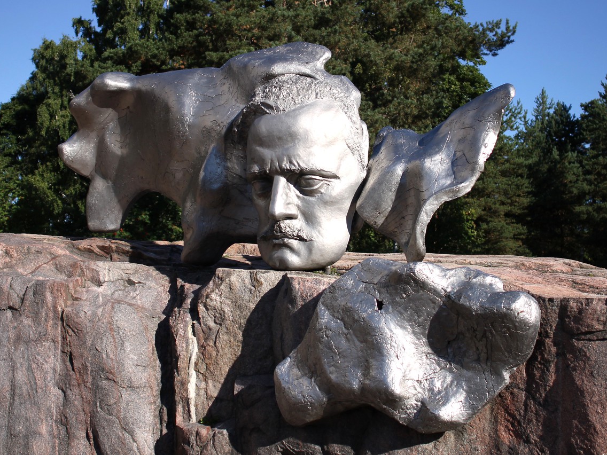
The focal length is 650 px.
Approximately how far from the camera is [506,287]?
2.52 meters

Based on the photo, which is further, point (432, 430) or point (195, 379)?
point (195, 379)

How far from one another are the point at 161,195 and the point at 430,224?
5.23 metres

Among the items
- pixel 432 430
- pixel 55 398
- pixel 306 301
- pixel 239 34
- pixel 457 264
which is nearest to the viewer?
pixel 432 430

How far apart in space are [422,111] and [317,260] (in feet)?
26.6

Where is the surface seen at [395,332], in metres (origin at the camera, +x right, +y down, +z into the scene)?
(0.32, 0.36, 2.26)

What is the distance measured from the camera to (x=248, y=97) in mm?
3475

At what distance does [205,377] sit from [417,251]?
1.13m

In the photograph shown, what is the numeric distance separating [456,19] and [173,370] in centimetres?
1082

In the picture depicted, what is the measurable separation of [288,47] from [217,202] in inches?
36.8

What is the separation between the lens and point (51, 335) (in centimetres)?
319

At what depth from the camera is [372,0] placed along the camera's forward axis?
1120 cm

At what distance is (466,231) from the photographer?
1212 cm

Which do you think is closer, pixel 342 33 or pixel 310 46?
pixel 310 46

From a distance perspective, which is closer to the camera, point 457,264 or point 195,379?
point 195,379

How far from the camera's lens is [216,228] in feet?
11.5

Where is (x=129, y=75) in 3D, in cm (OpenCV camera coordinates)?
(-105, -92, 390)

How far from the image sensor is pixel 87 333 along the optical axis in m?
3.10

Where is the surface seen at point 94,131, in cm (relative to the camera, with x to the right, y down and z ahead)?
(-130, -60, 405)

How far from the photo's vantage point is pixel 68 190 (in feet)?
34.4

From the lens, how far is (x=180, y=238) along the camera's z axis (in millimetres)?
11464

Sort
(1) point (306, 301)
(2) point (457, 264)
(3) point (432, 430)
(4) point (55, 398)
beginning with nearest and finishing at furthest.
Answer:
(3) point (432, 430)
(1) point (306, 301)
(4) point (55, 398)
(2) point (457, 264)

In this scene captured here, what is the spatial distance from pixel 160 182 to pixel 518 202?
10159 mm
